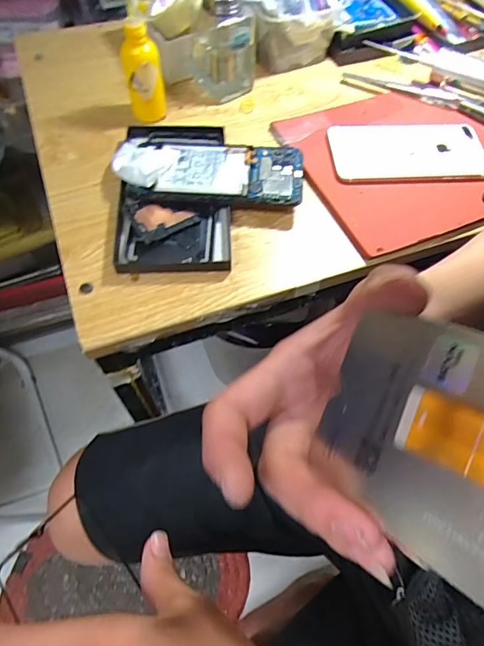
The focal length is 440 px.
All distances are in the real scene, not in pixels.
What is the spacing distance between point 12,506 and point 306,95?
100.8cm

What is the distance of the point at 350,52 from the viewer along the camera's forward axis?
524 mm

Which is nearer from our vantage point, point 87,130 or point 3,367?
point 87,130

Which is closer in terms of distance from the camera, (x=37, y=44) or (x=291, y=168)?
(x=291, y=168)

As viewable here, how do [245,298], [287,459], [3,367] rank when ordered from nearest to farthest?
[287,459] → [245,298] → [3,367]

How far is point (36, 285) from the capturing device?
3.382 ft

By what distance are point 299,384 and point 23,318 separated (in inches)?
40.34

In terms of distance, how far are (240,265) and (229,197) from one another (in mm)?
65

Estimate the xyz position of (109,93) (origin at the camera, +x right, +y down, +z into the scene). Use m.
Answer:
(-0.151, -0.262, 0.504)

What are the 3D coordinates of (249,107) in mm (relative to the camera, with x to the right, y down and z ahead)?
(9, -245, 499)

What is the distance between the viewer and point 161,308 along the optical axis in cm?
35.9

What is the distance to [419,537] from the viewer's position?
0.131 meters

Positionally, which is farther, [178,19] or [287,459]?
[178,19]

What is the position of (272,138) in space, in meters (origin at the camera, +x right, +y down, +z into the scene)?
(0.034, -0.205, 0.485)

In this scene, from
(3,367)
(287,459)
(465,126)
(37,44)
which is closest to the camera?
(287,459)

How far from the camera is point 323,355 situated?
20.7 centimetres

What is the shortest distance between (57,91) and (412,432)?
54.1 cm

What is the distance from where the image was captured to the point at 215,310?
359 millimetres

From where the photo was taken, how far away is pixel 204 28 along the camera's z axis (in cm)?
46.7

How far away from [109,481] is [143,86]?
15.23 inches

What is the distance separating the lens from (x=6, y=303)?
1.030 metres

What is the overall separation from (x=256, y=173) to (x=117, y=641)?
14.10 inches

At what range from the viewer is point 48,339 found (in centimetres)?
117.4
